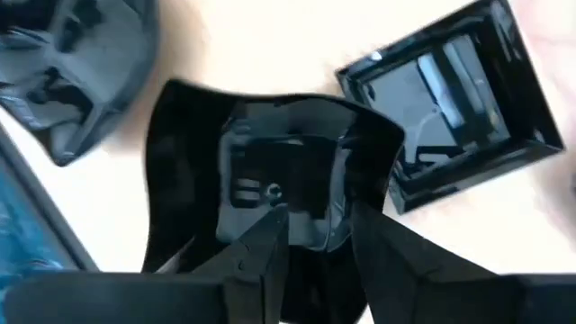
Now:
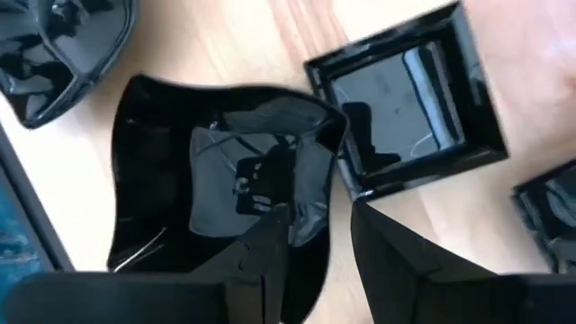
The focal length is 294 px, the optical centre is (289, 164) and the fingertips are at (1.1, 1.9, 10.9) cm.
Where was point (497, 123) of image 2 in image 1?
[548, 114]
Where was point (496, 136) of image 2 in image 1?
[547, 128]
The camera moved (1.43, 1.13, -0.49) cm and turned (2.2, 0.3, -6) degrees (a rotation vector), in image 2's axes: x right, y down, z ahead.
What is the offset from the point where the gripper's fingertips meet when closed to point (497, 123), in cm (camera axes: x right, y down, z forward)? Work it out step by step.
Match in image 1: (548, 114)
Lens distortion: small
Without the rotation = (548, 114) rotated by (-2.2, -0.3, 6) degrees = (547, 153)
Parallax in x = 547 − 497 = 50 px
Pixels from centre = 547 − 289 = 258 px
Depth = (focal length × move right − pixels from centre × move ahead) ÷ parallax = (294 × 1.43 − 258 × (-0.49)) ÷ 50 = (420.42 − (-126.42)) ÷ 50 = 546.84 ÷ 50 = 10.9 cm
Right of the camera = (x − centre x) × depth ÷ focal length = (497 − 289) × 10.9 ÷ 294 = 7.7 cm
Down from the camera = (y − centre y) × depth ÷ focal length = (123 − 164) × 10.9 ÷ 294 = -1.5 cm
Offset = (right, down, depth) − fingertips = (7.7, -1.5, 10.9) − (1.1, 1.9, 10.9) = (6.6, -3.4, 0.0) cm
Is that point where the fingertips would close? no
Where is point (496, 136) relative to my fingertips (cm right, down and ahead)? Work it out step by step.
Match in image 1: (547, 128)
Lens distortion: small
Without the rotation = (547, 128) rotated by (-2.2, -0.3, 6) degrees = (545, 166)
Parallax in x = 545 − 496 = 49 px
Pixels from centre = 545 − 289 = 256 px
Depth = (focal length × move right − pixels from centre × move ahead) ÷ parallax = (294 × 1.43 − 256 × (-0.49)) ÷ 49 = (420.42 − (-125.44)) ÷ 49 = 545.86 ÷ 49 = 11.1 cm
Right of the camera = (x − centre x) × depth ÷ focal length = (496 − 289) × 11.1 ÷ 294 = 7.8 cm
Down from the camera = (y − centre y) × depth ÷ focal length = (136 − 164) × 11.1 ÷ 294 = -1.1 cm
Offset = (right, down, depth) − fingertips = (7.8, -1.1, 11.1) − (1.1, 1.9, 10.9) = (6.7, -3.0, 0.2) cm
Is that point where the fingertips would close? no
